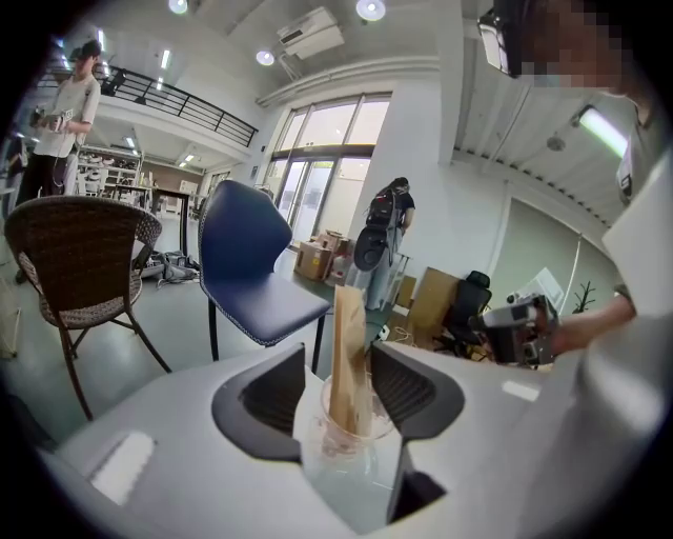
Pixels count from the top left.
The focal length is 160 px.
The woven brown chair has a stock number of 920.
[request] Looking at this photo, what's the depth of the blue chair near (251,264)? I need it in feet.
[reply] 2.2 feet
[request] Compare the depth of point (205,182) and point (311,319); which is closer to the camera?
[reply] point (311,319)
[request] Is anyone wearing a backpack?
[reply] Yes, a person near the windows has a dark backpack on.
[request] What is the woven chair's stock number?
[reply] 920
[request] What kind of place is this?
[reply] It is a bright, high-ceilinged indoor workspace with white walls and a railed upper level.
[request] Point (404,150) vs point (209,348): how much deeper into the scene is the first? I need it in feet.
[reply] 5.4 feet
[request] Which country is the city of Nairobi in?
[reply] Nairobi is in Kenya.
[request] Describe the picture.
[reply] A wide fisheye view shows dark gripper jaws around a clear cup holding a light wooden-looking piece, with chairs, cardboard boxes and several people in a large room behind.
